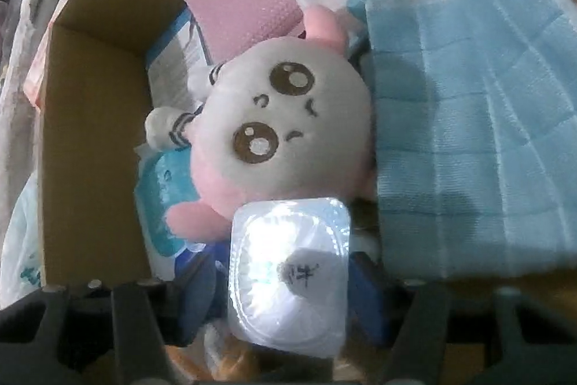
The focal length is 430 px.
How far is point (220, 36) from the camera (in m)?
0.287
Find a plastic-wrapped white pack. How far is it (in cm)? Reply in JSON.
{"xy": [288, 259], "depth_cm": 12.6}
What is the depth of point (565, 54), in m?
0.108
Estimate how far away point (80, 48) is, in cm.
33.3
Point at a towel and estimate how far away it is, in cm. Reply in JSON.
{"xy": [519, 160], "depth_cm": 14.8}
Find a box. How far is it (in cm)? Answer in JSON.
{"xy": [89, 94], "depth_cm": 31.6}
